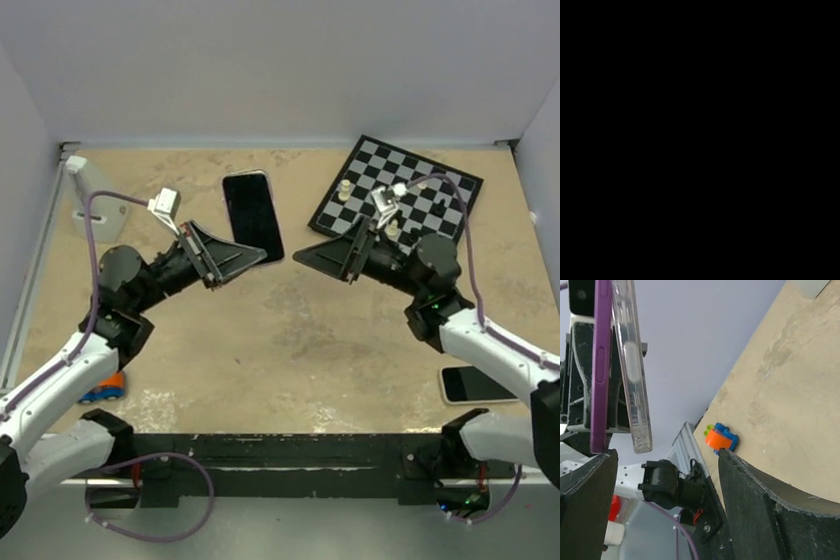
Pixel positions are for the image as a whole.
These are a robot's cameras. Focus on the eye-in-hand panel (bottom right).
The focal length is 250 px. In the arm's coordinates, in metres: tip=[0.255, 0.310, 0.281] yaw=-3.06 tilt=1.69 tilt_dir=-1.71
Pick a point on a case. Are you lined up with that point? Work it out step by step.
Case: pixel (633, 367)
Where the gripper would land if lowered straight down: (664, 468)
Error right in the image ≈ 0.042 m (as if seen from straight overhead; perspective puts the point's pixel left of the landing spot)
Error up in the image ≈ 0.012 m
Image right, in the arm's axes = (cos(yaw), sin(yaw)) = (cos(-3.06), sin(-3.06)) = (-0.997, -0.082)
Image up, in the arm's axes = (-sin(yaw), cos(yaw)) = (0.082, -0.997)
Move = error right × image right + error up × image up = 0.042 × (-0.997, -0.082) + 0.012 × (0.082, -0.997) = (-0.041, -0.015) m
Target = tip + move = (0.255, 0.310) + (-0.041, -0.015) = (0.214, 0.295) m
Length of the move = √((-0.041)² + (-0.015)²) = 0.044 m
Lined up (within 0.02 m)? 0.044 ≥ 0.02, so no
